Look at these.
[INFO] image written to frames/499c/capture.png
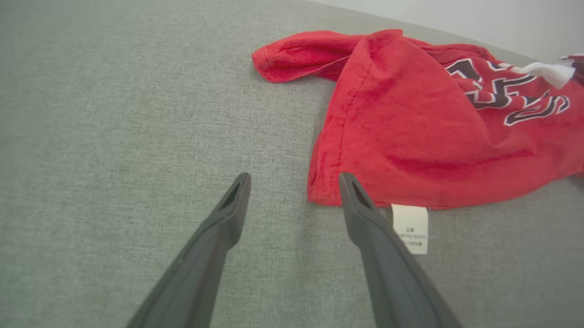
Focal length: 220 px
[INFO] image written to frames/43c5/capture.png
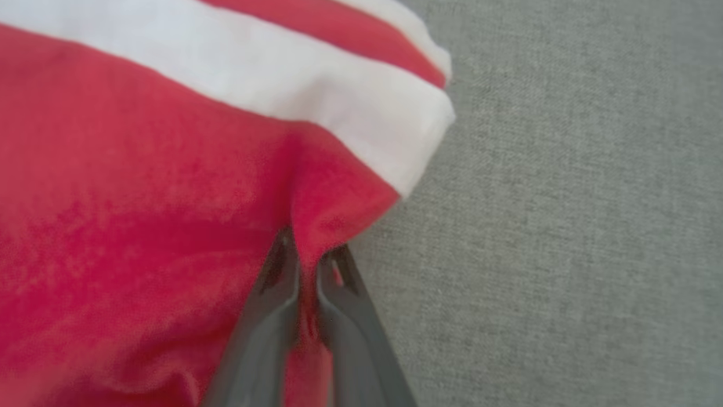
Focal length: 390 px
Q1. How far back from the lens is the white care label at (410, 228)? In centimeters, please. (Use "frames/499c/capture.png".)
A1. Approximately 15.0 centimeters.

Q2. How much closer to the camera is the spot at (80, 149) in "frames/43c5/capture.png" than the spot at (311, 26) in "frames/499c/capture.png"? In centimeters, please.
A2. 14.7 centimeters.

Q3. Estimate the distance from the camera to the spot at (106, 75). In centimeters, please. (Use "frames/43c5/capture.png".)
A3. Approximately 12.2 centimeters.

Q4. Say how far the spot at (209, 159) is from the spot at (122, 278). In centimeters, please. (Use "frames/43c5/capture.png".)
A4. Approximately 4.7 centimeters.

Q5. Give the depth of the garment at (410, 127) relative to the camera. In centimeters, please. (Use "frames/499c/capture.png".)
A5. Approximately 16.8 centimeters.

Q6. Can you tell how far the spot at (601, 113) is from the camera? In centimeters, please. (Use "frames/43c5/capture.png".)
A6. Approximately 12.7 centimeters.

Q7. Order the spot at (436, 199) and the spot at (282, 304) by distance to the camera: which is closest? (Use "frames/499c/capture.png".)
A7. The spot at (282, 304).

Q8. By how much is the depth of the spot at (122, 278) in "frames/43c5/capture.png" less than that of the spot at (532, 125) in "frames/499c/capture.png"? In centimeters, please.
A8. 9.1 centimeters.

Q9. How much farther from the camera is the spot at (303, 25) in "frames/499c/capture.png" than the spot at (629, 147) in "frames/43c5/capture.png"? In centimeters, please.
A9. 13.4 centimeters.

